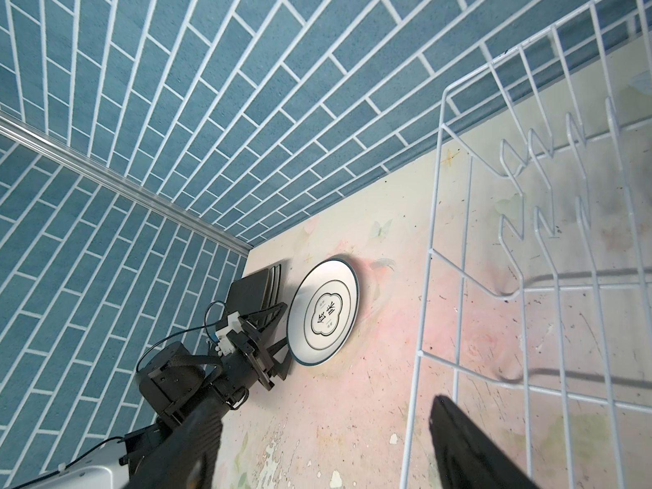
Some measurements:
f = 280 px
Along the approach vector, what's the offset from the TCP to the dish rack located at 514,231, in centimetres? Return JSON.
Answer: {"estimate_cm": 22.8}
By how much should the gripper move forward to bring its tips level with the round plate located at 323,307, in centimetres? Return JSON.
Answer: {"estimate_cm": 35.7}
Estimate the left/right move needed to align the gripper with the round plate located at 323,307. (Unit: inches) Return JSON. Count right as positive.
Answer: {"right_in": 0.4}
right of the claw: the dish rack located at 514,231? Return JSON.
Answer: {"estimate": true}
